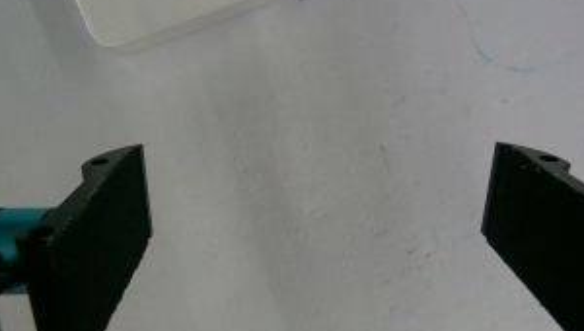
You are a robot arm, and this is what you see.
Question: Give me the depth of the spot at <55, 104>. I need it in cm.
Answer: Close to 18.5 cm.

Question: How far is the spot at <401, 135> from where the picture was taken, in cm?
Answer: Estimated at 21.7 cm.

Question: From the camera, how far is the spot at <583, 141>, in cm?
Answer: I'd say 23.6 cm.

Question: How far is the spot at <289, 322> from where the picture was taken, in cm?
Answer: Roughly 22.4 cm.

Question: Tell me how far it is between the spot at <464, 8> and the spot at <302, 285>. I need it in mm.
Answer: It comes to 162 mm.

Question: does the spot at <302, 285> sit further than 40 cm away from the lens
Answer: Nope

